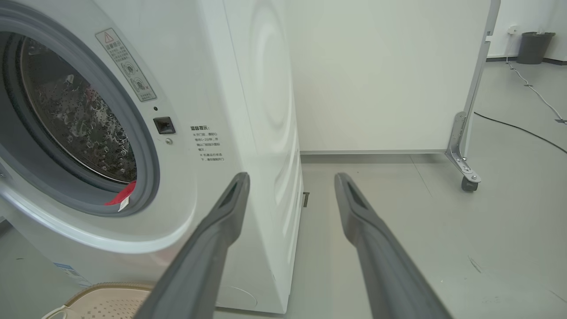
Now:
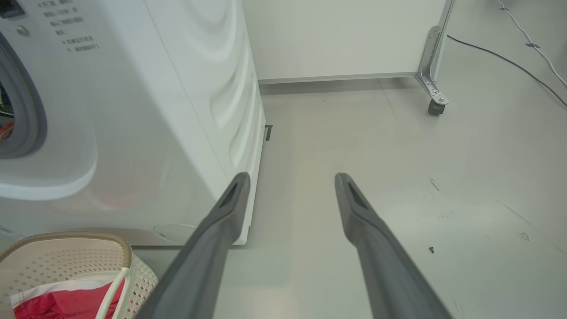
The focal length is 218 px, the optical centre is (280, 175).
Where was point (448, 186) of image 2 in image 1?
[491, 266]
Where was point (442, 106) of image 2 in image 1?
[475, 184]
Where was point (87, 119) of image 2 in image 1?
[194, 200]
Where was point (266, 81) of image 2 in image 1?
[306, 152]
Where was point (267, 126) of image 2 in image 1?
[305, 193]
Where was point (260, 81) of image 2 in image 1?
[301, 152]
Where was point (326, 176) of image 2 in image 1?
hidden
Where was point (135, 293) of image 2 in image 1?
out of view
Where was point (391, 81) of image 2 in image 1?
[422, 156]
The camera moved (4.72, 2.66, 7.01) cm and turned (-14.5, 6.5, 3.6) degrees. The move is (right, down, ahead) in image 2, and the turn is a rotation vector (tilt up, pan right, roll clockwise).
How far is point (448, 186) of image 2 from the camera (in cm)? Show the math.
Match in image 1: (491, 266)
Lens distortion: too large to triangulate
Depth by eye ≈ 56.6 cm
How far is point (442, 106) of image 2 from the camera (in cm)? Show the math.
Match in image 1: (475, 184)
Lens distortion: too large to triangulate
Depth by eye ≈ 70.8 cm
